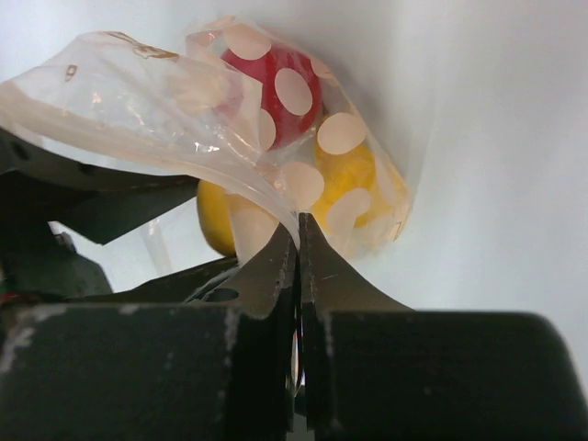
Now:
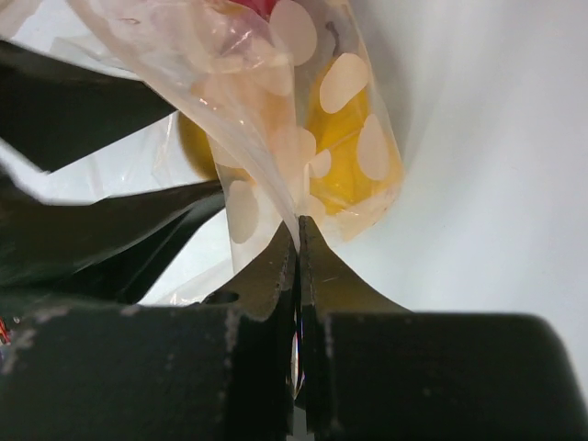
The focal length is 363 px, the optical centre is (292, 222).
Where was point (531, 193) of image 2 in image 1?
[464, 209]
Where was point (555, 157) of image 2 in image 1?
[476, 181]
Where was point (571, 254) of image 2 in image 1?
[501, 254]
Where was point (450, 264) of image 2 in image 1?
[412, 273]
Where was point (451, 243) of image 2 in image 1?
[410, 255]
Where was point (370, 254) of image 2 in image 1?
hidden
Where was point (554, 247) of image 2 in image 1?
[488, 250]
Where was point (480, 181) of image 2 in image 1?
[425, 204]
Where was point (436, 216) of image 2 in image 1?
[396, 235]
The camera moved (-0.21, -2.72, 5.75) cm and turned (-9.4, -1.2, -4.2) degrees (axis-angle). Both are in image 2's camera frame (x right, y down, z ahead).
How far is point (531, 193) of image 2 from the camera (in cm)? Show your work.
Match in image 1: (464, 209)
Lens distortion: too large to triangulate
Depth by eye ≈ 21.1 cm
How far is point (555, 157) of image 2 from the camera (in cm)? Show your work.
Match in image 1: (476, 181)
Lens distortion: too large to triangulate
Depth by eye ≈ 20.4 cm
